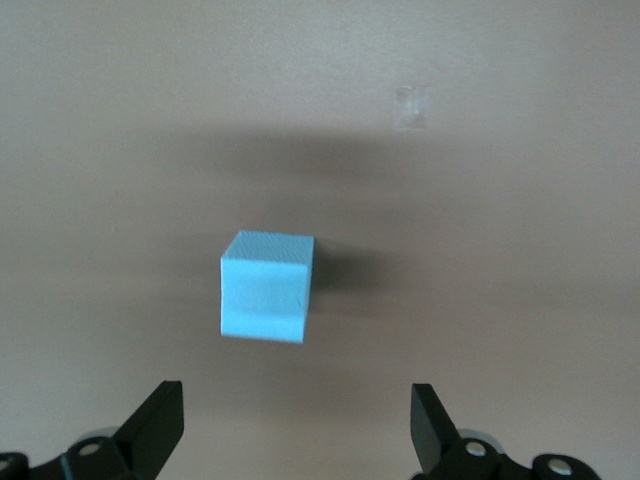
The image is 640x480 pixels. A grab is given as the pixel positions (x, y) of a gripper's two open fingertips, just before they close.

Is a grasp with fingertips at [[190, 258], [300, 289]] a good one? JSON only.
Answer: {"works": false, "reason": "finger_hits_object"}

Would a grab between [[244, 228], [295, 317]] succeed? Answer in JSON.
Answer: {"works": false, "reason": "finger_hits_object"}

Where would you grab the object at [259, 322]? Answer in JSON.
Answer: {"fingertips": [[218, 277], [323, 289]]}

